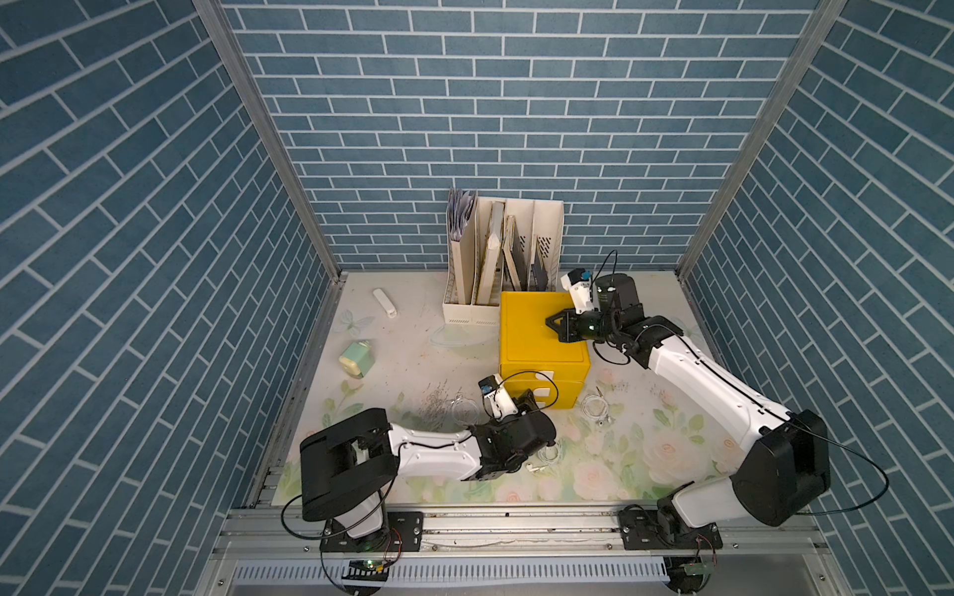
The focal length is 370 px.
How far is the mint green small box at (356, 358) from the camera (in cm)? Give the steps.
Edges: (354, 340), (359, 377)
Real span ≈ 9.7 cm
Apparent span = sqrt((359 - 354)^2 + (377 - 340)^2) = 37 px
Distance from the camera = focal length * real span / apparent span = 370 * 9.7 / 37 = 97.0 cm
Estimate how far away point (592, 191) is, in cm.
104.4
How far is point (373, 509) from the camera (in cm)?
58.2
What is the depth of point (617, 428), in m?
0.902
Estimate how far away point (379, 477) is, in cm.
42.7
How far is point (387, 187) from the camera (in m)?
1.027
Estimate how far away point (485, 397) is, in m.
0.735
